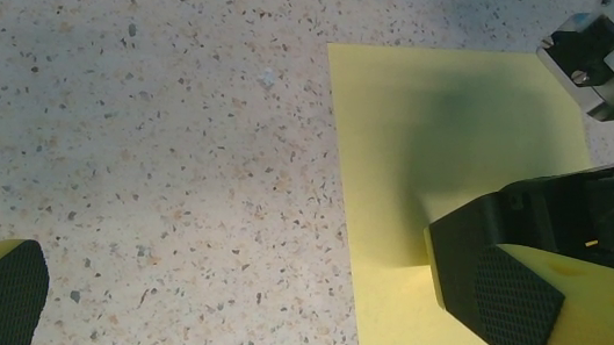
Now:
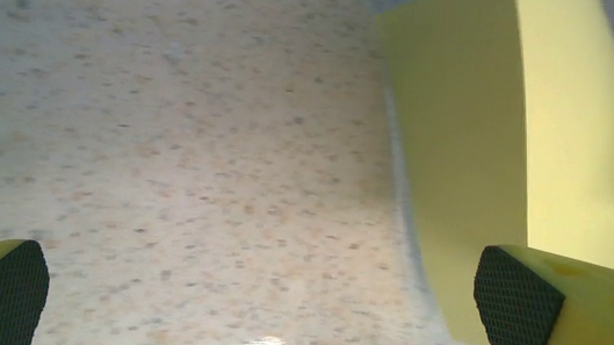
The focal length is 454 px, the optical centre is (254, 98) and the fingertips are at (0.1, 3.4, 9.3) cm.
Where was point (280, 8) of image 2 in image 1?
[367, 34]
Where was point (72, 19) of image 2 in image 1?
[175, 45]
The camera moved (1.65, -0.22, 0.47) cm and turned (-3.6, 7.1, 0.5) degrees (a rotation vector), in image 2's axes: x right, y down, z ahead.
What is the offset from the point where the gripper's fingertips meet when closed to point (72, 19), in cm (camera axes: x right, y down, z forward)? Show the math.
Match in image 1: (175, 45)
Lens distortion: small
Corrected for the turn = (175, 45) rotated by (3.6, -7.1, -0.5) degrees = (114, 15)
Disparity in x = 114 - 72 = 42 px
Pixels from centre = 114 - 254 = -140 px
Depth = (focal length * move right - pixels from centre * move ahead) / disparity = (454 * 1.65 - (-140) * 0.47) / 42 = (749.1 - (-65.8)) / 42 = 814.9 / 42 = 19.4 cm
Right of the camera = (x - centre x) * depth / focal length = (72 - 254) * 19.4 / 454 = -7.8 cm
Down from the camera = (y - centre y) * depth / focal length = (19 - 98) * 19.4 / 454 = -3.4 cm
From the fingertips = (right, down, depth) - fingertips = (-7.8, -3.4, 19.4) - (0.1, 3.4, 9.3) = (-7.9, -6.8, 10.1) cm
Would closing now pinch that exact spot? no
